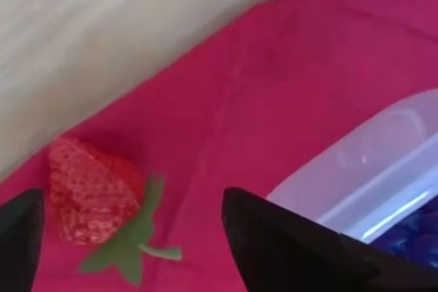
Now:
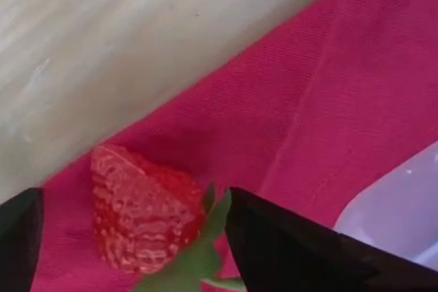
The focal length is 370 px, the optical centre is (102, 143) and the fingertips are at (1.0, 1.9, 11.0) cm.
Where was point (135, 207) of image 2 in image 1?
[86, 185]
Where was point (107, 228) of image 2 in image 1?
[63, 206]
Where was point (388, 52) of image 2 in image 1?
[292, 66]
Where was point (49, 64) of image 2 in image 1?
[12, 68]
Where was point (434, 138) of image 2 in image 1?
[337, 136]
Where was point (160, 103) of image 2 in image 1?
[108, 103]
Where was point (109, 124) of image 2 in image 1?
[63, 121]
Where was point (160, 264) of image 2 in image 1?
[108, 233]
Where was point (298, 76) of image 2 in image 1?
[220, 82]
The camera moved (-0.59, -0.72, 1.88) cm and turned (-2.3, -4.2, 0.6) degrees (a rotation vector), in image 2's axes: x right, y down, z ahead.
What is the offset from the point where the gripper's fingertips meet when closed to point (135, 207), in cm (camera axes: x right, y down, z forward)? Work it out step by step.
In image 1: (86, 185)
Lens distortion: small
Corrected for the turn = (86, 185) rotated by (2.3, 4.2, -0.6) degrees = (114, 170)
Parallax in y = 170 - 207 = -37 px
Pixels from centre = 170 - 143 = 27 px
Depth = (focal length * move down - pixels from centre * move ahead) / parallax = (370 * (-0.72) - 27 * 1.88) / (-37) = (-266.4 - 50.76) / (-37) = -317.16 / (-37) = 8.6 cm
Right of the camera = (x - centre x) * depth / focal length = (135 - 102) * 8.6 / 370 = 0.8 cm
Down from the camera = (y - centre y) * depth / focal length = (207 - 143) * 8.6 / 370 = 1.5 cm
From the fingertips = (right, down, depth) - fingertips = (0.8, 1.5, 8.6) - (1.0, 1.9, 11.0) = (-0.2, -0.4, -2.4) cm
Would the fingertips close on that exact spot? maybe
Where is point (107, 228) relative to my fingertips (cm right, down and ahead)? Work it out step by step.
In image 1: (63, 206)
Lens distortion: small
Corrected for the turn = (63, 206) rotated by (2.3, 4.2, -0.6) degrees = (91, 191)
Parallax in y = 191 - 228 = -37 px
Pixels from centre = 191 - 143 = 48 px
Depth = (focal length * move down - pixels from centre * move ahead) / parallax = (370 * (-0.72) - 48 * 1.88) / (-37) = (-266.4 - 90.24) / (-37) = -356.64 / (-37) = 9.6 cm
Right of the camera = (x - centre x) * depth / focal length = (107 - 102) * 9.6 / 370 = 0.1 cm
Down from the camera = (y - centre y) * depth / focal length = (228 - 143) * 9.6 / 370 = 2.2 cm
From the fingertips = (right, down, depth) - fingertips = (0.1, 2.2, 9.6) - (1.0, 1.9, 11.0) = (-0.9, 0.3, -1.4) cm
Would the fingertips close on that exact spot? yes
